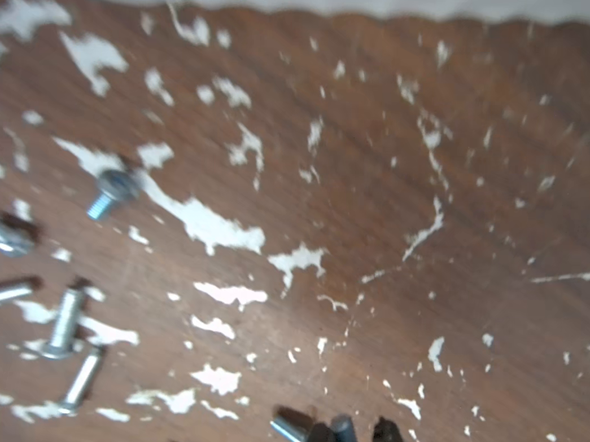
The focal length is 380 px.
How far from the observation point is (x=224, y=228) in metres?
0.129

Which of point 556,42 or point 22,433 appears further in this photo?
point 22,433

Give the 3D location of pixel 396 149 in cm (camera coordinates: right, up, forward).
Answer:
(3.2, 2.1, 11.8)

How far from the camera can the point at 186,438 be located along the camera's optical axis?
0.146 m

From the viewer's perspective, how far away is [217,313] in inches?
5.31

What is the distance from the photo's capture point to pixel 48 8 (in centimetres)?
12.1

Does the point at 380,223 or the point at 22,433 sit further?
the point at 22,433

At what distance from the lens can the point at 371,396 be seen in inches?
5.34

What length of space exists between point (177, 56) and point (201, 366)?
0.314ft

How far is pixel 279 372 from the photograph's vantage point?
0.138 meters

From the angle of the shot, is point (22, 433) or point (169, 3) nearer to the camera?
point (169, 3)

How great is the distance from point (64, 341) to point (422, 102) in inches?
5.42

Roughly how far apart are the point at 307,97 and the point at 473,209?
63 mm

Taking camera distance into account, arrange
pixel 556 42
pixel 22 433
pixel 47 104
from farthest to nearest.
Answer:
pixel 22 433
pixel 47 104
pixel 556 42

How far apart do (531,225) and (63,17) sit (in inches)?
6.10

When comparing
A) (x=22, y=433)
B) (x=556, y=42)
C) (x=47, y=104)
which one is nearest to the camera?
(x=556, y=42)

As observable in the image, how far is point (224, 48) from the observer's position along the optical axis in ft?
0.386

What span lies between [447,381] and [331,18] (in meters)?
0.121

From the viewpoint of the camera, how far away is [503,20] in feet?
0.350

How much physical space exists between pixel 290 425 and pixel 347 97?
0.360 ft

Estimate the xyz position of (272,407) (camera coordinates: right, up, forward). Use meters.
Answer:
(-0.007, -0.064, 0.141)

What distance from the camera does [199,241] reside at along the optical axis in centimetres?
13.1

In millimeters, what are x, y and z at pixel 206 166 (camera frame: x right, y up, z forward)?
(-27, 16, 125)
